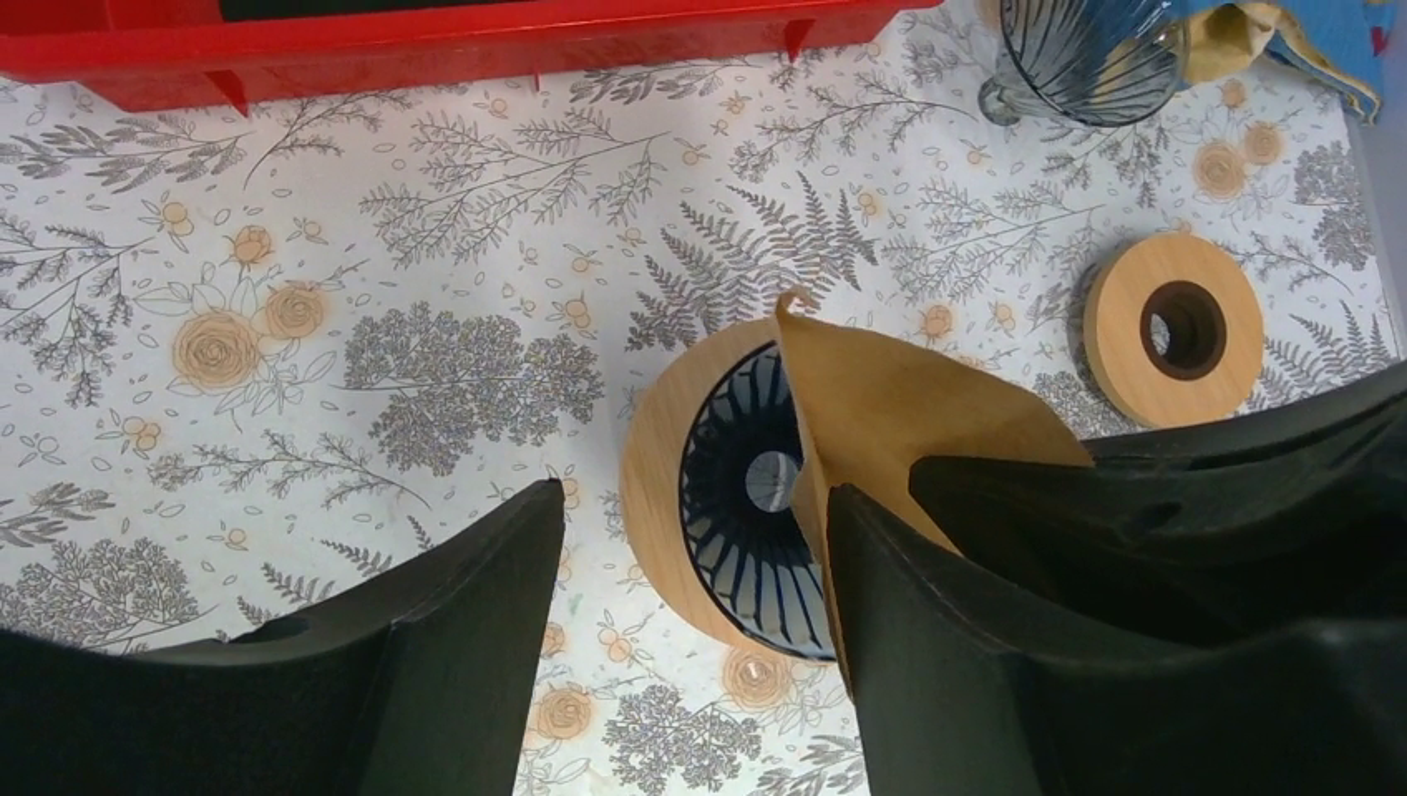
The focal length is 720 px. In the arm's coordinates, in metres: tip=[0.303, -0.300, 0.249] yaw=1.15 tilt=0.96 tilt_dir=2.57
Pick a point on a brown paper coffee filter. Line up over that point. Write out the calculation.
Brown paper coffee filter: at (896, 405)
Spot straight below the gripper: (643, 480)
Error right in the image: about 0.037 m
Error up in the image: about 0.019 m
Image right, in the arm's axes = (cos(yaw), sin(yaw)) = (cos(1.15), sin(1.15)) = (0.408, 0.913)
Image up, in the arm's axes = (-sin(yaw), cos(yaw)) = (-0.913, 0.408)
Move = error right * image right + error up * image up = 0.037 * (0.408, 0.913) + 0.019 * (-0.913, 0.408) = (-0.002, 0.042) m
New position = tip + move = (0.303, -0.300) + (-0.002, 0.042) = (0.301, -0.258) m
Distance to move = sqrt((-0.002)^2 + 0.042^2) = 0.042 m
Already lined up (within 0.02 m)? 0.042 >= 0.02, so no
